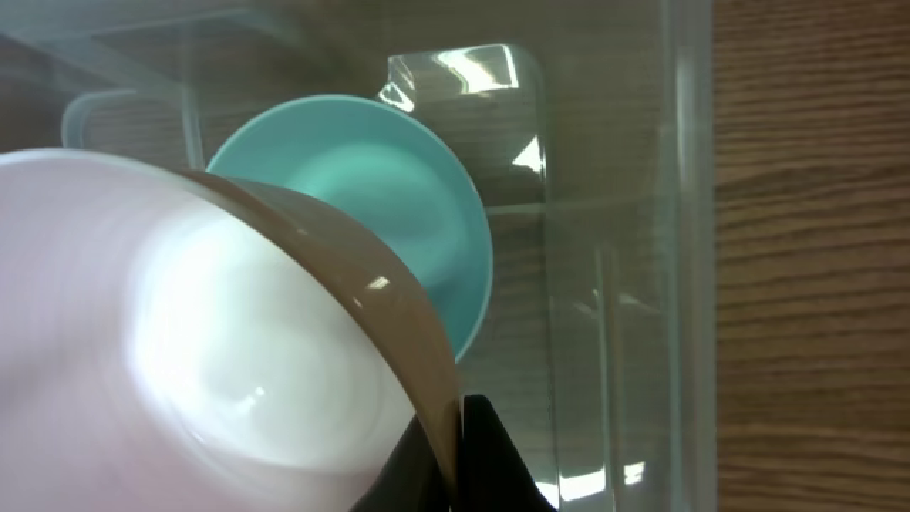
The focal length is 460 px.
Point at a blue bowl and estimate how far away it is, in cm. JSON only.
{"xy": [336, 148], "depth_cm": 18.4}
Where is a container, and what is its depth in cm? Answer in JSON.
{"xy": [558, 87], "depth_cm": 21.0}
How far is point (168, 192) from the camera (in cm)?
11.0
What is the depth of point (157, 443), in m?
0.124
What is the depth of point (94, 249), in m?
0.111
